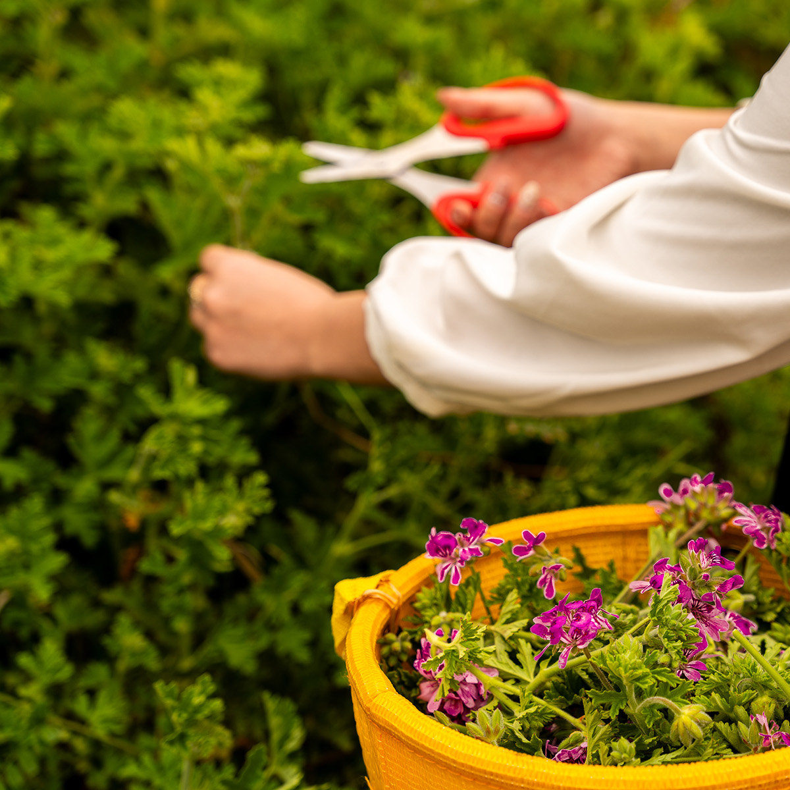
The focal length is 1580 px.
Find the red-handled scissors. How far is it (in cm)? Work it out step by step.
Pixel: (440, 148)
Endpoints: (305, 182), (565, 115)
Apparent size = √((565 - 305)² + (182 - 115)²) = 268 px
Actual size ≈ 18.0 cm
Distance from the camera = focal length × actual size / apparent size = 1580 × 18.0 / 268 = 106.1 cm
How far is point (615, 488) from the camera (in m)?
1.119
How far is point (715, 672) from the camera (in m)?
0.698
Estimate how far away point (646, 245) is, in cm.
80.0
